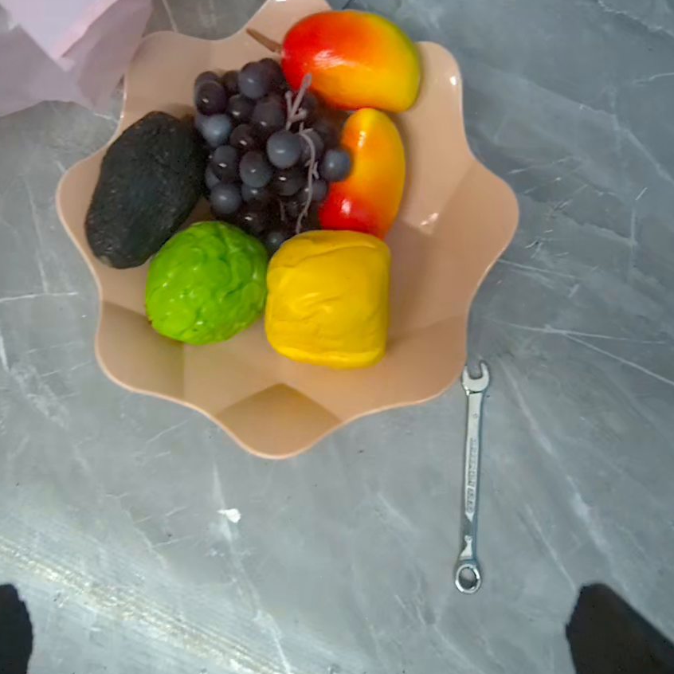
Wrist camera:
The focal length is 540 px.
In the picture, would the lime-green fruit at x=205, y=292 be moved right or left to get to the yellow fruit at x=327, y=276?
Right
So the gripper opens to 0.03 metres. Is the lime-green fruit at x=205, y=292 narrow enough for it? Write 1 for yes and 0 for no.
0
With respect to the image's vertical axis, is the lime-green fruit at x=205, y=292 displaced down or up from the peach plate at x=279, y=402?
Up
Is the yellow fruit at x=327, y=276 narrow enough for the robot's fingers, which open to 0.03 metres? Write 1 for yes and 0 for no.
0
